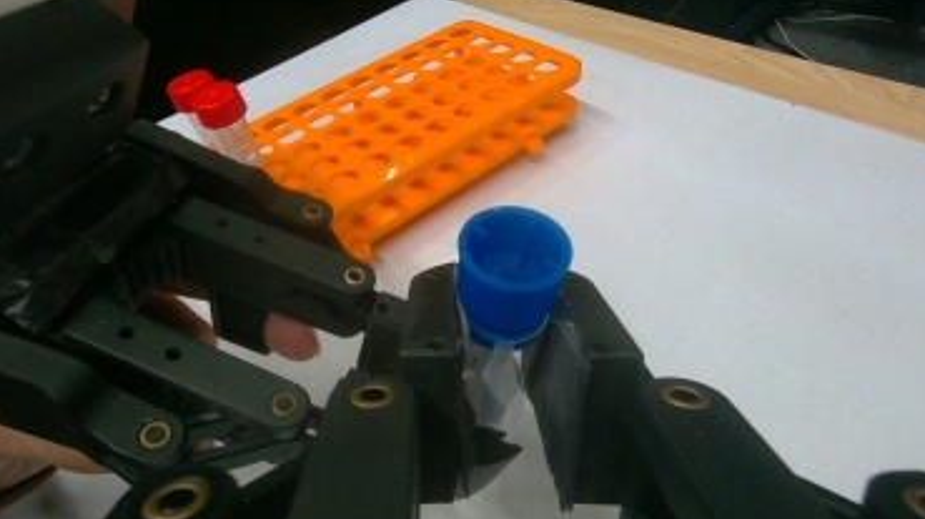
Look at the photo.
If the blue cap at <515, 249> and the red cap at <219, 106> swapped places, would the blue cap at <515, 249> look bigger to the camera afterward?
Answer: no
A lid slides in horizontally and hides the blue cap at <515, 249> only after hiding the red cap at <219, 106>. From which side of the image does it enter: left or right?
Answer: left
Which direction word would mislead someone about where the red cap at <219, 106> is relative to the blue cap at <515, 249>, left or right?
Answer: right
In a y-up frame laid over the photo, is the y component of the offset vector from the blue cap at <515, 249> toward the red cap at <219, 106> positive or negative?
Answer: positive
